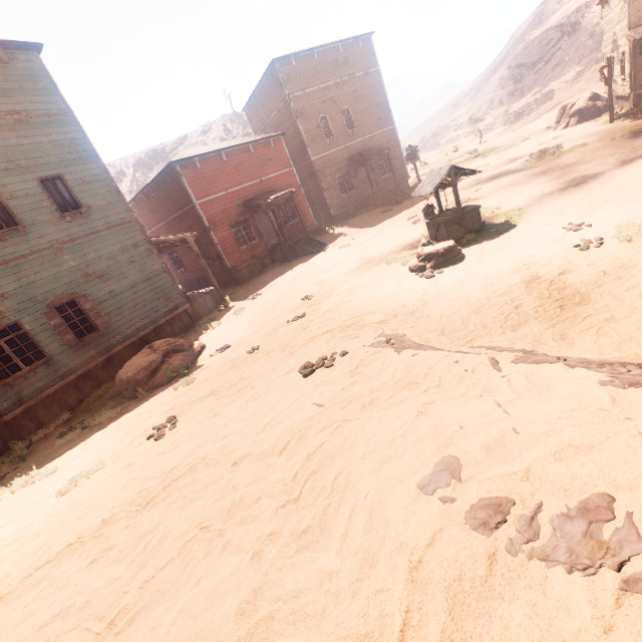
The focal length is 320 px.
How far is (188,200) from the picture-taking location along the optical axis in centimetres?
1733

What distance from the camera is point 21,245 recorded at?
1034 cm

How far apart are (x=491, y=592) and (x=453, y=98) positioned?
97.6 m

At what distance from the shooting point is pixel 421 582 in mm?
1273

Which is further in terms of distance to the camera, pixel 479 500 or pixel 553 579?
pixel 479 500

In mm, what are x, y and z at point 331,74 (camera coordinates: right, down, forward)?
(733, -17130, 22328)

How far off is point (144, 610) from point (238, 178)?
66.1ft

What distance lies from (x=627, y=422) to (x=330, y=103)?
2648cm

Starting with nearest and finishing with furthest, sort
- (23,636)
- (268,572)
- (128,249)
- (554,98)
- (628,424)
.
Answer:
(628,424) → (268,572) → (23,636) → (128,249) → (554,98)

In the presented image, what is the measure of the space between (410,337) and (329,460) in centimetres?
425

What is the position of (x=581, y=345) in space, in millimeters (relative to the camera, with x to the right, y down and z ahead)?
(3713, 351, 4578)

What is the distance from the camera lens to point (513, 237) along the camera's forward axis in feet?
30.6

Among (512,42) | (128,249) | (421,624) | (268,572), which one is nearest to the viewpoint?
(421,624)

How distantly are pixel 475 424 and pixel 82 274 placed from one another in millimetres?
13773

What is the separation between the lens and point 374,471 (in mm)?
2049

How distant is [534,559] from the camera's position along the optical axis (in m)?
1.07

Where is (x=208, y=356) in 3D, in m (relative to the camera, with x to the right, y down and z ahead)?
(-3.69, 1.16, 10.50)

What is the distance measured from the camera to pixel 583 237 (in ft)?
25.0

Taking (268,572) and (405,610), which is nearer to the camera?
(405,610)

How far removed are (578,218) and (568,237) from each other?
1.39 meters

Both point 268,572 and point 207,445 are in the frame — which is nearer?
point 268,572

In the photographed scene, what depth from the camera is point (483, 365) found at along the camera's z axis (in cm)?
261

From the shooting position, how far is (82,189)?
11844mm
